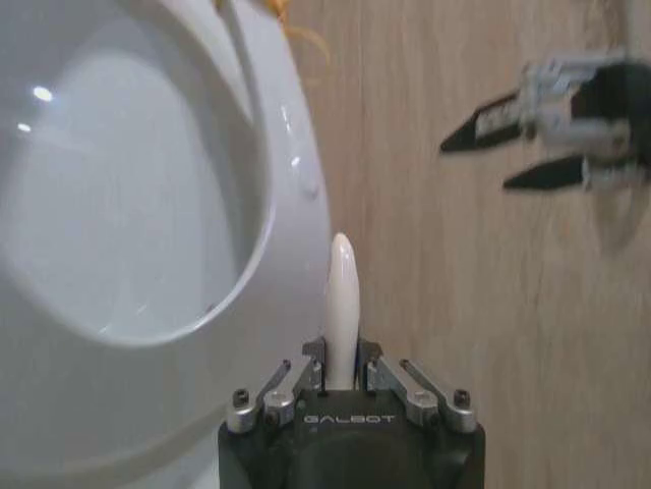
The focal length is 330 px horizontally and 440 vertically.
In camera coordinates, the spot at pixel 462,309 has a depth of 547 millimeters.
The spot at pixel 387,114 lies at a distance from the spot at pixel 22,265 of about 609 millimeters.
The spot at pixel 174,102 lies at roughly 350 millimeters from the camera.
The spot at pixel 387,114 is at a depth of 689 millimeters.
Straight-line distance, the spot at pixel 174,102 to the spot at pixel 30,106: 122 millimeters.
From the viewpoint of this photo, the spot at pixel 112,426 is 218 millimeters away.
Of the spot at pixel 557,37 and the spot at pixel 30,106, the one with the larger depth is the spot at pixel 557,37.
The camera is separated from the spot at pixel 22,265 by 232 millimeters.
